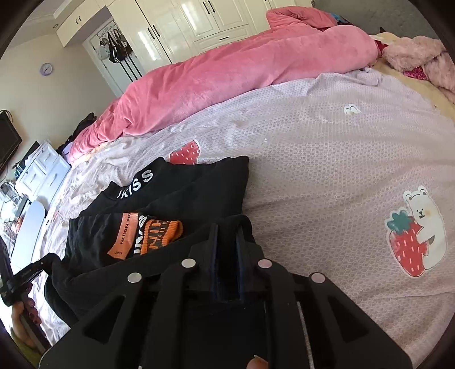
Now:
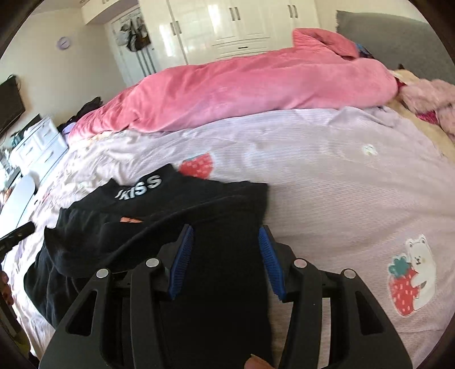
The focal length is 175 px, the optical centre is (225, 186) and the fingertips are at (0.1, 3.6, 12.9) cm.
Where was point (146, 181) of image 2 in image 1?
[140, 177]
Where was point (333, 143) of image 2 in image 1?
[312, 109]
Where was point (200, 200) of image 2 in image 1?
[189, 183]
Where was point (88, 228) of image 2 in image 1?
[94, 231]
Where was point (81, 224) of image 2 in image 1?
[88, 228]
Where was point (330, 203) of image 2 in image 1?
[312, 165]
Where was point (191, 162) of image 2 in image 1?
[178, 152]
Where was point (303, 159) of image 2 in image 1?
[281, 128]
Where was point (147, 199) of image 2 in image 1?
[143, 193]
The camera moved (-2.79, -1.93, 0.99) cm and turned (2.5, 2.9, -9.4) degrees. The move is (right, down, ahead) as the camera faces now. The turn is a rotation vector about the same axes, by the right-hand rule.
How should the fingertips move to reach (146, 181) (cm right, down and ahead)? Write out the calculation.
Match in image 1: (140, 177)
Lens distortion: too large to triangulate
Depth by eye ≈ 24.1 cm
Right of the camera ≈ -11.9 cm
Down from the camera ≈ -0.8 cm
From the fingertips = (right, down, depth) − fingertips = (-11.9, -0.8, 24.1) − (0.1, 3.6, 12.9) = (-12.0, -4.4, 11.2) cm
Between the fingers? no
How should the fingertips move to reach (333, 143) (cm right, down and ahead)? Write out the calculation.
Match in image 1: (312, 109)
Lens distortion: too large to triangulate
Depth by eye ≈ 23.1 cm
Right of the camera ≈ 17.0 cm
Down from the camera ≈ -6.8 cm
From the fingertips = (right, down, depth) − fingertips = (17.0, -6.8, 23.1) − (0.1, 3.6, 12.9) = (16.9, -10.4, 10.2) cm
Between the fingers? no
